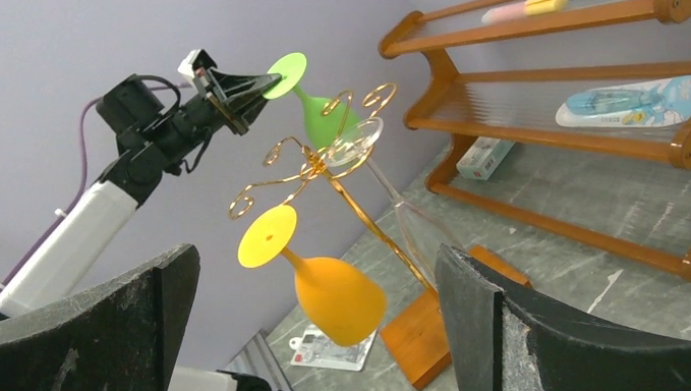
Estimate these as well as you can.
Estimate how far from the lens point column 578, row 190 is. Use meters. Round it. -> 0.68 meters
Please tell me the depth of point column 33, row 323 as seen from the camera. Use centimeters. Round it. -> 8 centimeters
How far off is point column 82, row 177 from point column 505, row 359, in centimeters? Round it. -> 83 centimeters
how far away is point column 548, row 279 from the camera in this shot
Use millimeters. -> 599 millimeters
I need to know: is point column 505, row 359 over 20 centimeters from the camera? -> nope
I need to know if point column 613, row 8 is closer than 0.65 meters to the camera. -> yep
